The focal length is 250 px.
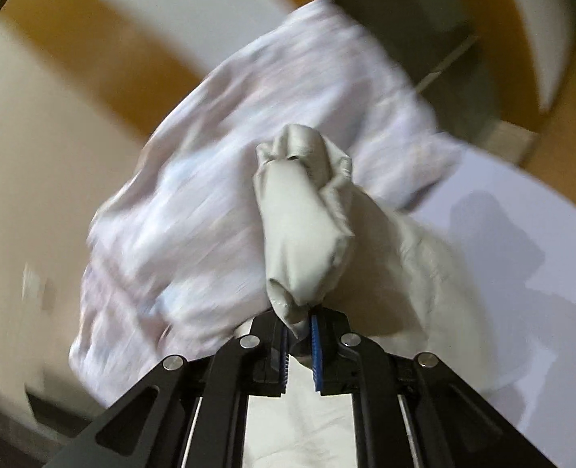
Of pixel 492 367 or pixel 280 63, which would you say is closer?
pixel 492 367

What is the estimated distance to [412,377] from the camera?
6.0 centimetres

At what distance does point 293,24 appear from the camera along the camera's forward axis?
245 millimetres

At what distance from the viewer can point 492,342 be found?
0.486 feet

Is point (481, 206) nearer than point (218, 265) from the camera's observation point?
Yes

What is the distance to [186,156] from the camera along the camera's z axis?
0.292 meters

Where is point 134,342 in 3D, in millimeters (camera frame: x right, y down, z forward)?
(-332, 230, 423)

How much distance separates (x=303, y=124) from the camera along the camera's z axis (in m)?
0.269

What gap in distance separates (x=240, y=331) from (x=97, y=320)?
341 mm

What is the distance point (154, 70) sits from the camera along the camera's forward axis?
1.072 ft

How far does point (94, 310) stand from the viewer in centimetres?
40.4

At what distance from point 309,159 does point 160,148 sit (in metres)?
0.293

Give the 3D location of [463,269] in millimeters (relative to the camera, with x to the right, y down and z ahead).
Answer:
(189, 39, 219)

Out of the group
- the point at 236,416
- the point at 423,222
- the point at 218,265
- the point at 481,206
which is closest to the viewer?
the point at 236,416

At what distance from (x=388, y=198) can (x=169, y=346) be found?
0.482m

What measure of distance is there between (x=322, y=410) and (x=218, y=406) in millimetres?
244

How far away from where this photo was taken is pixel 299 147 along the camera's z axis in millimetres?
107

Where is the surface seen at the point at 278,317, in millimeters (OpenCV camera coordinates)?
(-4, 33, 94)

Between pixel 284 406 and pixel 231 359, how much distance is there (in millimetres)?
269

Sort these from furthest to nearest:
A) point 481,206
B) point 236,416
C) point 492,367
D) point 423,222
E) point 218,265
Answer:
point 218,265, point 423,222, point 481,206, point 492,367, point 236,416

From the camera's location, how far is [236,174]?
11.17 inches

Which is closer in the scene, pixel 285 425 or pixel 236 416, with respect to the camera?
pixel 236 416

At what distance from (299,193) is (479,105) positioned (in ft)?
3.749
